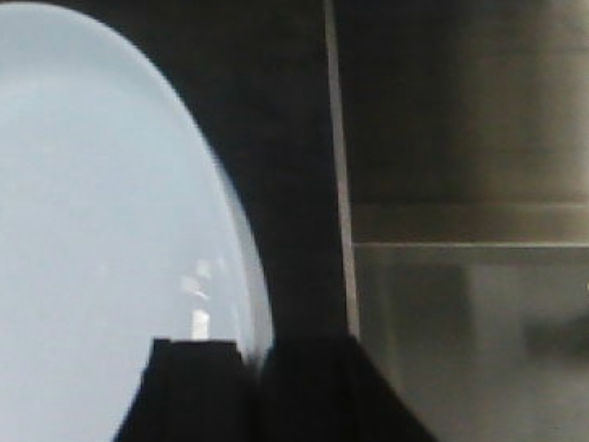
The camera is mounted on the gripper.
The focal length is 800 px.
1. does the spot at [227, 193] exceed 10cm in distance from the camera
Answer yes or no.
yes
2. Would you say the spot at [211, 187] sits under 7cm away from the camera? Answer yes or no.
no
3. camera to the spot at [322, 104] distance pls
(Unit: cm)
approximately 32.3cm
4. Depth-wise, which is further back, the spot at [136, 433] or the spot at [468, 363]?
the spot at [468, 363]
5. Can you tell how far the spot at [274, 369] is from the camera, in cm?
approximately 10.8cm
6. The spot at [186, 21]: less than 53cm from camera? Answer yes or no.
yes
